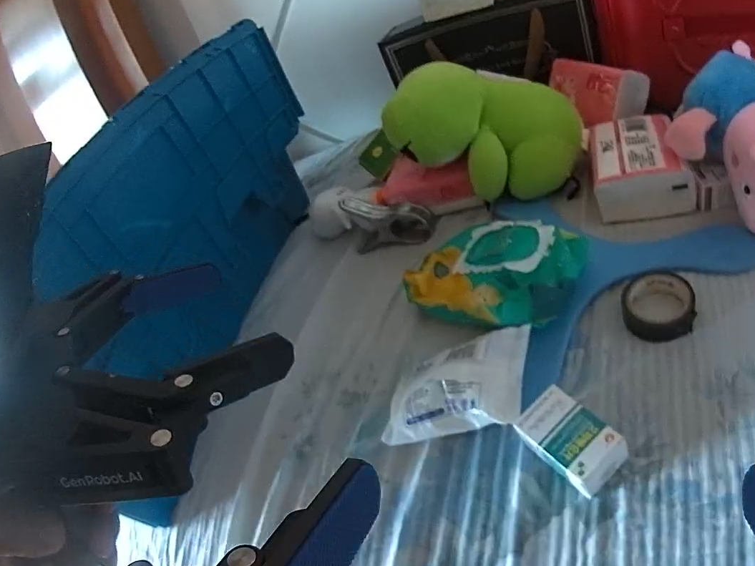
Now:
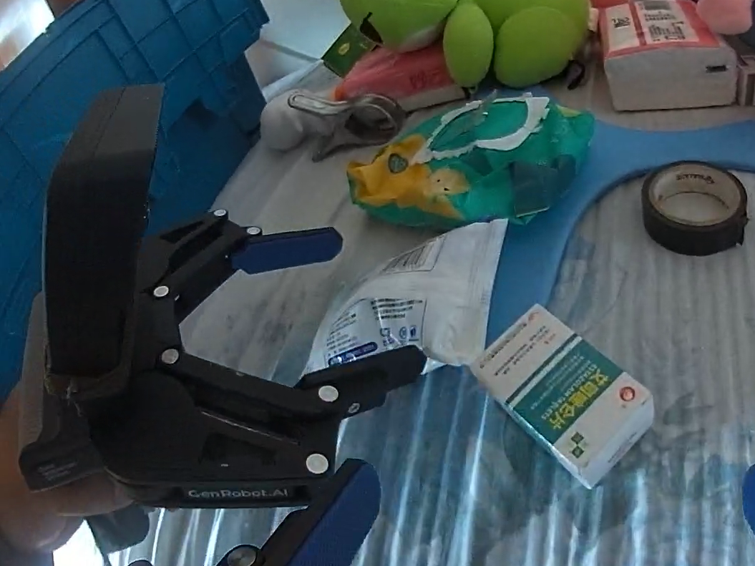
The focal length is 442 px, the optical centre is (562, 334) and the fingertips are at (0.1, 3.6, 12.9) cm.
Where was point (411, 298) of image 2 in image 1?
[470, 380]
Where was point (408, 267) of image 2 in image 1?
[466, 358]
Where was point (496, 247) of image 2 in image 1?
[524, 344]
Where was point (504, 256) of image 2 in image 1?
[530, 351]
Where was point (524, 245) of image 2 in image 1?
[541, 341]
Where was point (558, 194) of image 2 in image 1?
[563, 304]
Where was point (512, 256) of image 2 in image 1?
[534, 350]
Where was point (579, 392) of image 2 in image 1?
[581, 438]
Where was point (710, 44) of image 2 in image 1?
[675, 168]
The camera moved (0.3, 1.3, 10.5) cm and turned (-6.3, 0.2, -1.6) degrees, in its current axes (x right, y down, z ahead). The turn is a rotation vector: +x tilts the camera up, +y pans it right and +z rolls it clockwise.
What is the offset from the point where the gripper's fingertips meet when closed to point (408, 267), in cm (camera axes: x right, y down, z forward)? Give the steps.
Same point in image 1: (466, 358)
Lens distortion: too large to triangulate
Depth by eye ≈ 19.1 cm
Right of the camera ≈ -7.0 cm
Down from the camera ≈ -3.1 cm
Offset = (right, down, depth) − fingertips = (-7.0, -3.1, 19.1) − (0.1, 3.6, 12.9) = (-7.1, -6.7, 6.2) cm
Would closing now pinch that exact spot? no
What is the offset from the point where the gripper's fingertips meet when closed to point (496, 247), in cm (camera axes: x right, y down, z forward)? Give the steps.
Same point in image 1: (524, 344)
Lens distortion: too large to triangulate
Depth by eye ≈ 19.6 cm
Right of the camera = (x − centre x) × depth / focal length = (496 − 562) × 19.6 / 442 = -2.9 cm
Down from the camera = (y − centre y) × depth / focal length = (247 − 334) × 19.6 / 442 = -3.9 cm
Offset = (right, down, depth) − fingertips = (-2.9, -3.9, 19.6) − (0.1, 3.6, 12.9) = (-3.0, -7.5, 6.7) cm
Would closing now pinch that exact spot? no
